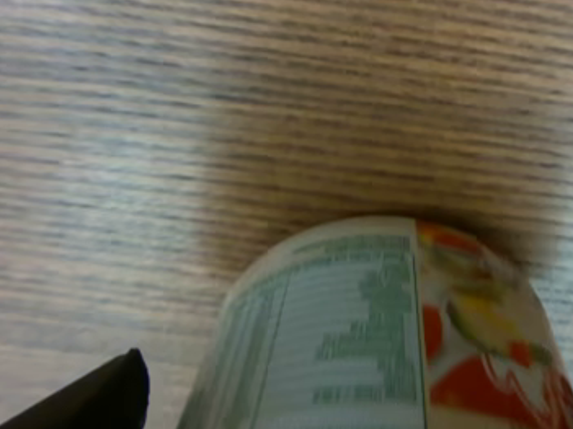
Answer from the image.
### Find the gripper displacement, left-right and up-down in the camera view, that aligns it with the printed label @ (356, 322). Answer in mm.
left by 1 millimeter; up by 24 millimeters

